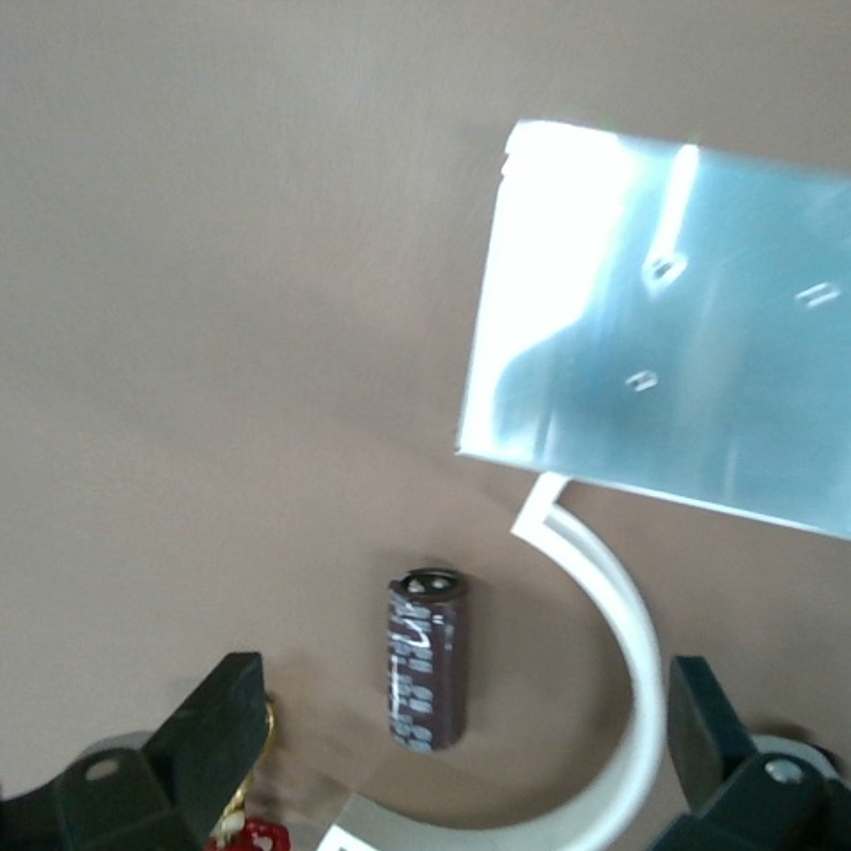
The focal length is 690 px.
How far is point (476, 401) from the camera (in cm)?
21.6
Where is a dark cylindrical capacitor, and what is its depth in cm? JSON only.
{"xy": [424, 656], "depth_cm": 24.9}
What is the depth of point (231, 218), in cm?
25.5
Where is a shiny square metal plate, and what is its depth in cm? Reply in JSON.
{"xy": [717, 328], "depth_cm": 20.0}
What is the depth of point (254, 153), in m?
0.249
